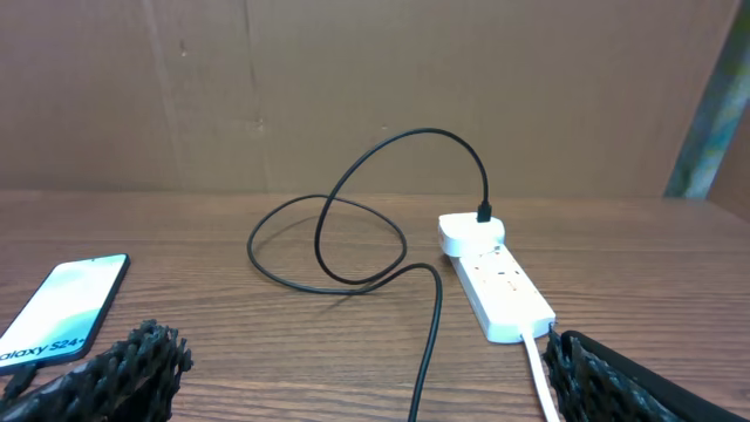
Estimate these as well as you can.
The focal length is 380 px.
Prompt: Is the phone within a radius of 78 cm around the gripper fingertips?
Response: Yes.

